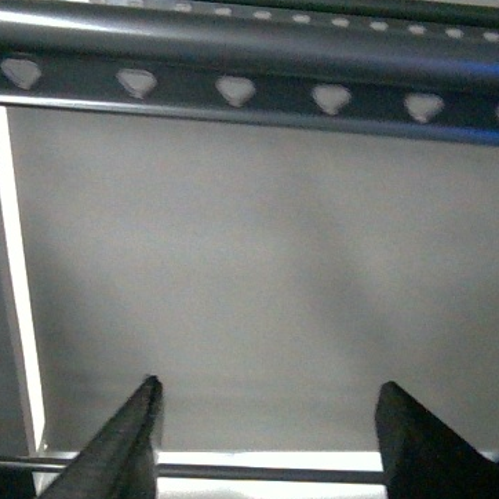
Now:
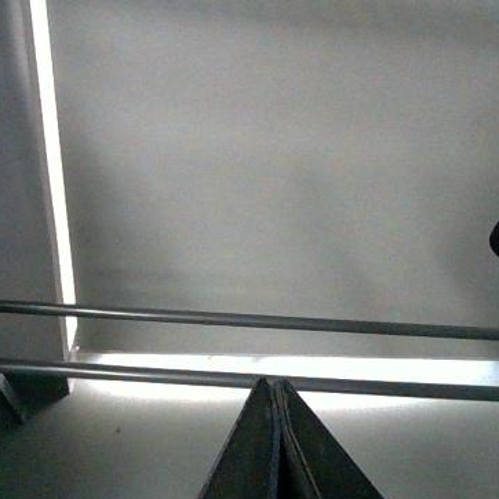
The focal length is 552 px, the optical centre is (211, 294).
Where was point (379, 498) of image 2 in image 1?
on the gripper
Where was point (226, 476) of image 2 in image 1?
on the gripper
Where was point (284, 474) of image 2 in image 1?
on the gripper
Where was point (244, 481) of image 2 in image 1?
on the gripper
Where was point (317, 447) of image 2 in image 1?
on the gripper
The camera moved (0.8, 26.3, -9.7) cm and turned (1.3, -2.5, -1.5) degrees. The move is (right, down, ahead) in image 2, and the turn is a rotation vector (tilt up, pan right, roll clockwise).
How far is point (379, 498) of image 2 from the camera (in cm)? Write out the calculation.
In image 1: it moves with the camera, so can't triangulate
Estimated depth ≈ 7.1 cm
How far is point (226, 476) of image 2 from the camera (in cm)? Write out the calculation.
In image 1: it moves with the camera, so can't triangulate
Estimated depth ≈ 7.3 cm
